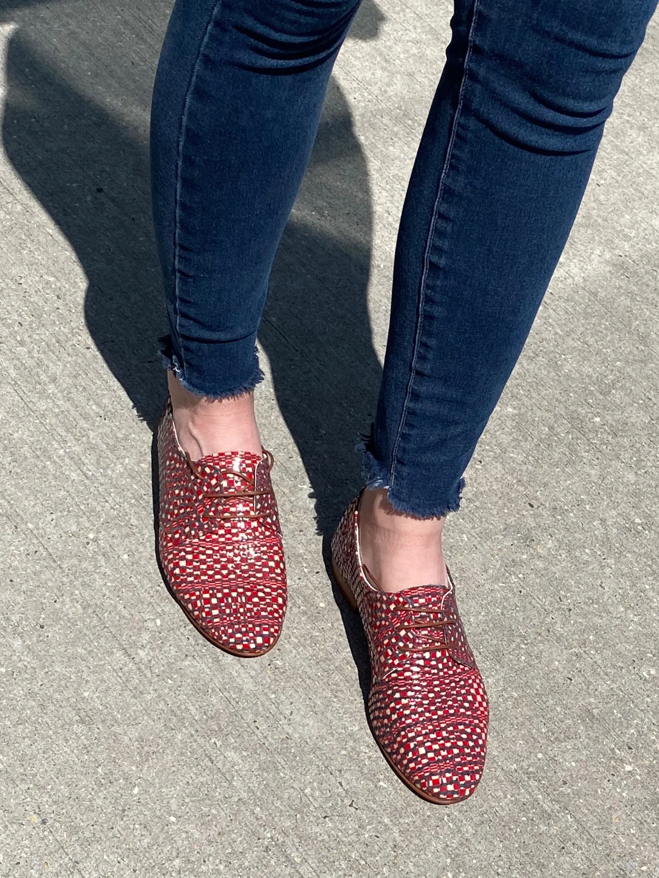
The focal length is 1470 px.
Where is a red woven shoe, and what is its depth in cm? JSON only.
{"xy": [416, 676], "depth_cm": 113.1}
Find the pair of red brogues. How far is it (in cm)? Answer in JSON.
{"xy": [253, 614], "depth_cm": 116.1}
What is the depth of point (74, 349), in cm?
134.9
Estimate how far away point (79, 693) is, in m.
1.125
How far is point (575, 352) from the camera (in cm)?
145.6
